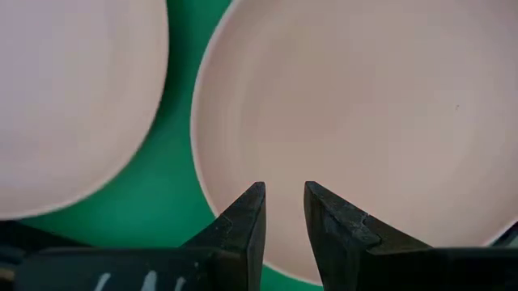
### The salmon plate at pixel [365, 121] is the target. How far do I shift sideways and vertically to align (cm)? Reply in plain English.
Move 5.6 cm to the right and 1.4 cm up to align with the salmon plate at pixel [365, 121].

